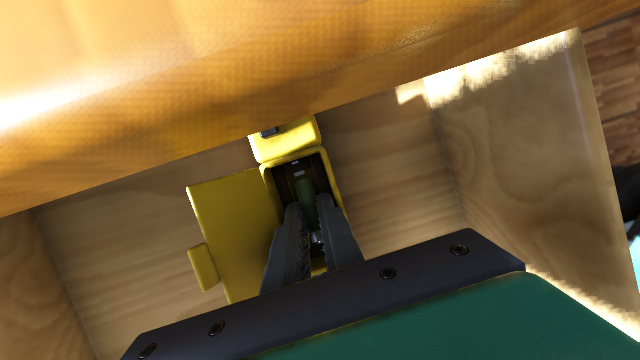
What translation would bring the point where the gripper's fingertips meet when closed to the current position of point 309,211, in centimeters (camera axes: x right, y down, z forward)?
(-0.2, -0.1, -0.8)

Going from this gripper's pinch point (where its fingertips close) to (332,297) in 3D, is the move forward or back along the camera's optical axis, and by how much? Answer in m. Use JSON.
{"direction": "back", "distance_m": 0.122}

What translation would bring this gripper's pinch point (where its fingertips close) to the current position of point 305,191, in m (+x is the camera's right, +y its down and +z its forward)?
(-0.005, -0.016, -0.006)

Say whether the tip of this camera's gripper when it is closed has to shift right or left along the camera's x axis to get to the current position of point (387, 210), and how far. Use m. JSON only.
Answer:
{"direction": "right", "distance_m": 0.066}

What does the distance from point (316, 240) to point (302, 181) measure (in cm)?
4.6

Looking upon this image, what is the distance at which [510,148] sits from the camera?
132 mm

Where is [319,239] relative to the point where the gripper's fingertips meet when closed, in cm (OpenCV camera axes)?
(0.6, 1.9, -1.2)

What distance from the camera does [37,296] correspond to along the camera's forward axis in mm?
185

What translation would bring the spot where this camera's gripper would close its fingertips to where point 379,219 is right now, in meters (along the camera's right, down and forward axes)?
(0.059, 0.010, 0.019)

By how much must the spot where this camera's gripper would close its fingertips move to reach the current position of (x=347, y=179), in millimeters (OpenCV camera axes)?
(30, -26, 16)

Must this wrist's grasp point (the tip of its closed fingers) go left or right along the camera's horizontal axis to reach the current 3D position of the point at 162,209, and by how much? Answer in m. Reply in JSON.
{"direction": "left", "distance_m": 0.131}

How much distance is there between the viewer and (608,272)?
0.10 meters

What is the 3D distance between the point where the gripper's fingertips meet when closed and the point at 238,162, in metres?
0.08

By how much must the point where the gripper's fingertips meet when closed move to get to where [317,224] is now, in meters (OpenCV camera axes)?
(0.004, 0.009, -0.010)

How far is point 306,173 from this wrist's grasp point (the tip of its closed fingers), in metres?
0.03

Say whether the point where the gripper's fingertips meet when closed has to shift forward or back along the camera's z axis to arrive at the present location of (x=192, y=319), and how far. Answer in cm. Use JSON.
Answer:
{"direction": "back", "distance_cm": 11.2}

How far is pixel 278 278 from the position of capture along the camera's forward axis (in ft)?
0.31

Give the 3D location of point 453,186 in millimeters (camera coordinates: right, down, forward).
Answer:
(117, 6, 202)
